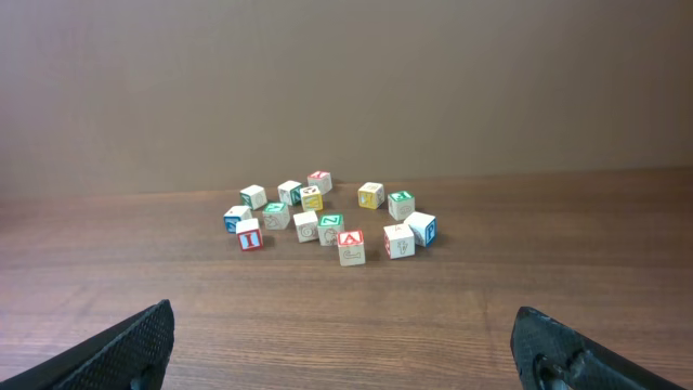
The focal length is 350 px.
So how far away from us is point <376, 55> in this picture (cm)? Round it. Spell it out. Fifty-four centimetres
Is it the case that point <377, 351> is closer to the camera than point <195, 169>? Yes
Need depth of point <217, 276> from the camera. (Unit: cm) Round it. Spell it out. Forty-three centimetres
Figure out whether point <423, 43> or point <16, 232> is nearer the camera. Point <423, 43>
